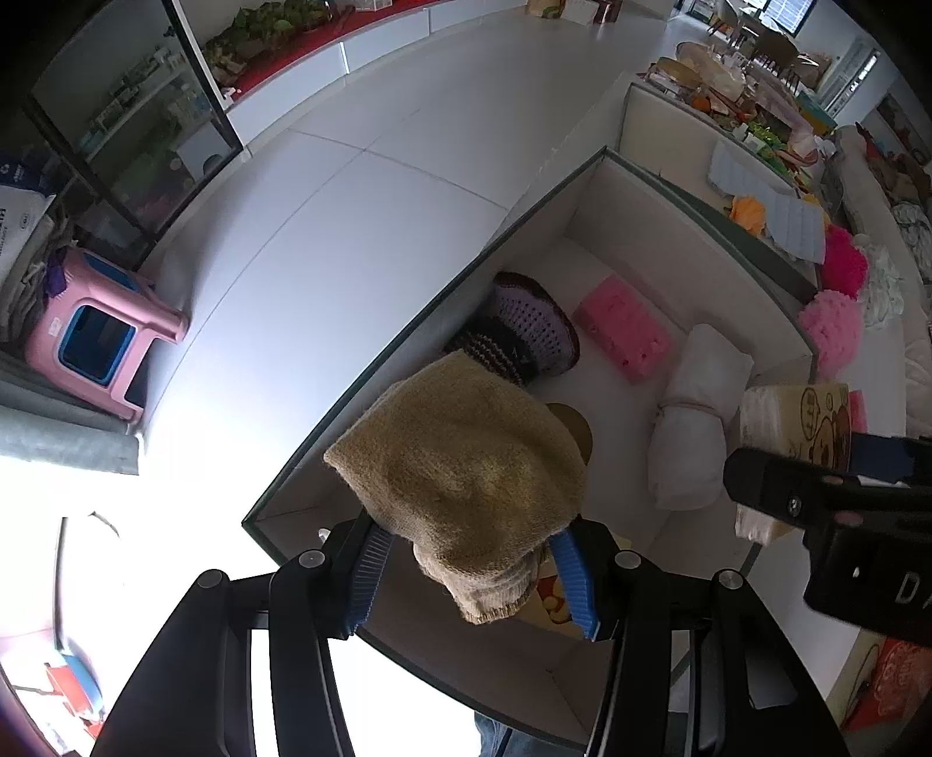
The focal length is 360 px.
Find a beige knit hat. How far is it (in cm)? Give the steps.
Pixel: (464, 466)
Opposite edges: (409, 540), (549, 410)
Apparent size = √((549 − 409)² + (540 − 410)²) = 191 px
Actual size ≈ 5.0 cm
Distance = focal length × actual size / apparent size = 360 × 5.0 / 191 = 9.4 cm
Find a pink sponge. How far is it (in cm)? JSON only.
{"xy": [613, 316], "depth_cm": 23.3}
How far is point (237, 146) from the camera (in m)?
0.848
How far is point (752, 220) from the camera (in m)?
0.257
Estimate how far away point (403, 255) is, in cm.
86.2
